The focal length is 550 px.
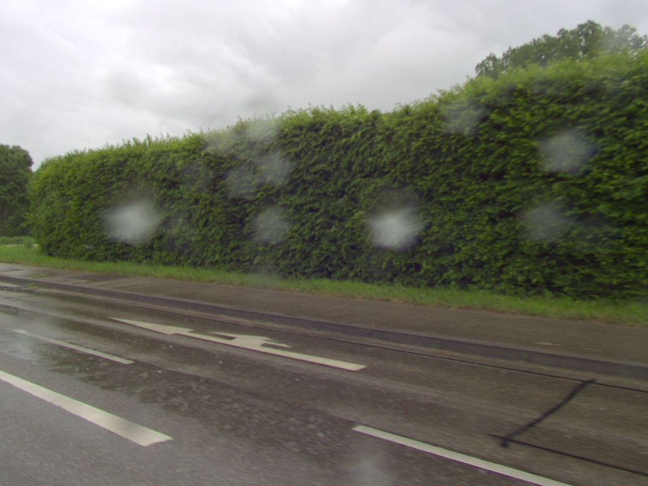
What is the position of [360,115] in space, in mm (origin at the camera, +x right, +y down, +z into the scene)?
(759, -2665, 11865)

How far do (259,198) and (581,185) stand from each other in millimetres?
7202

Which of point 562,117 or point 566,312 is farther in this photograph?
point 562,117

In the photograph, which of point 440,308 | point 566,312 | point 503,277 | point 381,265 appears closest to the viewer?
point 566,312

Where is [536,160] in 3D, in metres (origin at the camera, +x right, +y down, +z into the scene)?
(3.60, -1.39, 9.73)

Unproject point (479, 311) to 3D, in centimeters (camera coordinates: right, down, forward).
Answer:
(242, 103, 904)

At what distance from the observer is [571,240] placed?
9.58 metres

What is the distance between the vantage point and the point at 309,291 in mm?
11076

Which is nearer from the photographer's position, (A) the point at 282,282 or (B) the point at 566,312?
(B) the point at 566,312

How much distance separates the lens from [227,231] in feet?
46.8

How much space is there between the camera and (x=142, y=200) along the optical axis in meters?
16.3

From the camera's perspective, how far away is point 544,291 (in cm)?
1006

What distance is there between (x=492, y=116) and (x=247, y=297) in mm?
5904

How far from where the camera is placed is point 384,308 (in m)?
12.0

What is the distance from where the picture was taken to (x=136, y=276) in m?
14.5

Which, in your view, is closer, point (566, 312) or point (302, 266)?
point (566, 312)

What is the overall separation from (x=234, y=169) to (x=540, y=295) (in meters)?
7.46

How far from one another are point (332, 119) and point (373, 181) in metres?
1.93

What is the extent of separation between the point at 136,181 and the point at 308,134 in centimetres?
653

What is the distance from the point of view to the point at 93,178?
17538 mm

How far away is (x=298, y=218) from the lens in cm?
1268

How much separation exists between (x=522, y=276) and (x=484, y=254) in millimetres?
751

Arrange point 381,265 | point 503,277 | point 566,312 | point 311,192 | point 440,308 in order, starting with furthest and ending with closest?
point 311,192 > point 381,265 > point 503,277 > point 440,308 > point 566,312
